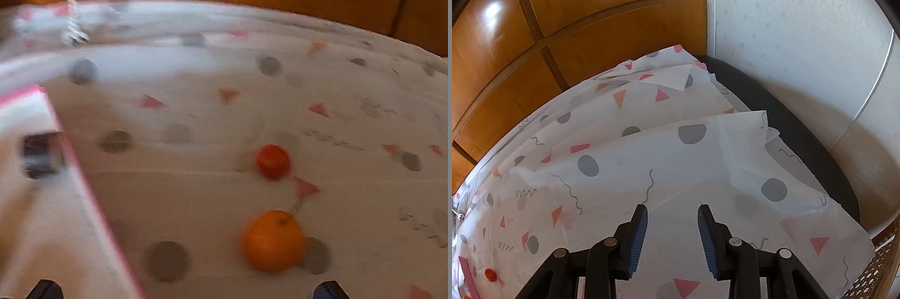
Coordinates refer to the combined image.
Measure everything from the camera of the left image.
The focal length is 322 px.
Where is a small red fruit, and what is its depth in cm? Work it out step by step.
Location: (273, 161)
Edge pixels: (254, 162), (291, 162)
Size in pixels = 291 - 254 = 37 px
Actual size ≈ 3.0 cm
Distance from the camera = focal length · actual size / size in pixels = 322 · 3.0 / 37 = 26.1 cm
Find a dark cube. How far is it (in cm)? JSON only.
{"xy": [41, 154], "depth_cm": 21.9}
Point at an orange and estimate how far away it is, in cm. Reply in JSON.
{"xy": [273, 240], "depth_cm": 19.1}
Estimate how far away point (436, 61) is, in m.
0.44
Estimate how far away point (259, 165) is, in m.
0.26
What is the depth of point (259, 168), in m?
0.26
